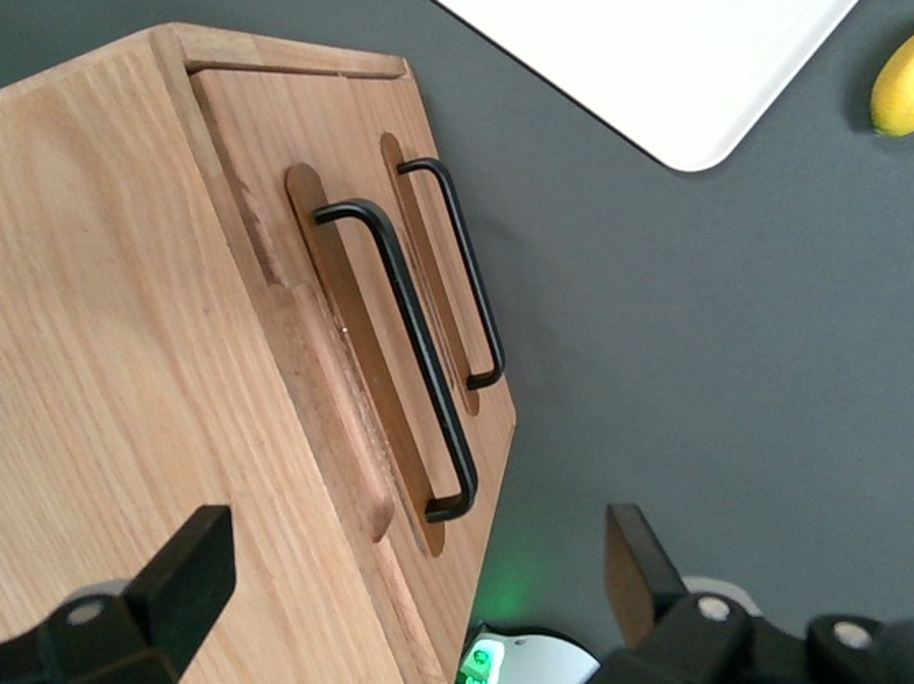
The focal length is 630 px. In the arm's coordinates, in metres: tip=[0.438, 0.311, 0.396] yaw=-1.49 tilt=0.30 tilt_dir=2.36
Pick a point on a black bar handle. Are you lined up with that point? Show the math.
Black bar handle: at (450, 507)
Where the gripper would land: (551, 209)
Error right in the image ~ -0.026 m
Error up in the image ~ -0.101 m
Image right, in the arm's axes = (cos(yaw), sin(yaw)) = (cos(-1.49), sin(-1.49)) = (0.081, -0.997)
Image up, in the arm's axes = (-sin(yaw), cos(yaw)) = (0.997, 0.081)
Move = error right * image right + error up * image up = -0.026 * (0.081, -0.997) + (-0.101) * (0.997, 0.081) = (-0.103, 0.018) m
Goal = tip + move = (0.438, 0.311) + (-0.103, 0.018) = (0.335, 0.329) m
Distance to move = sqrt((-0.103)**2 + 0.018**2) = 0.105 m
Lined up (within 0.02 m)? 0.105 >= 0.02, so no
